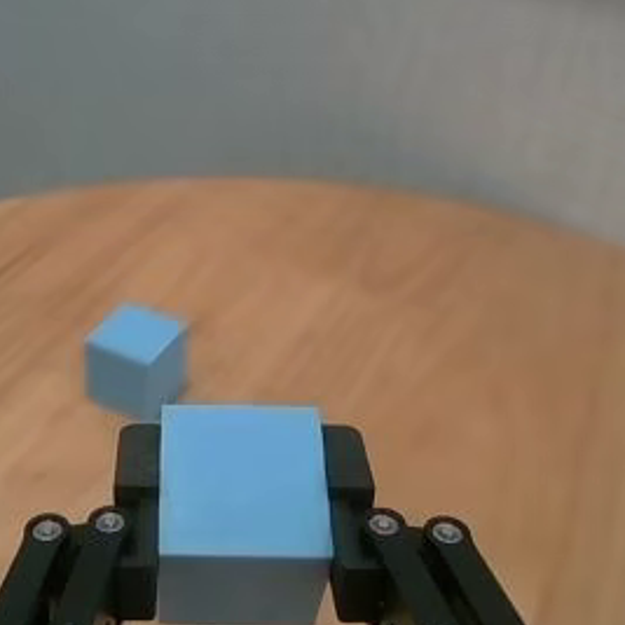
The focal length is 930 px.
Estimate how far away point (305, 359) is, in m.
0.399
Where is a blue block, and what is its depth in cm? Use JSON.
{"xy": [242, 483], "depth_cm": 14.9}
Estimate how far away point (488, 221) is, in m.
0.505
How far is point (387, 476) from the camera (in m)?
0.340
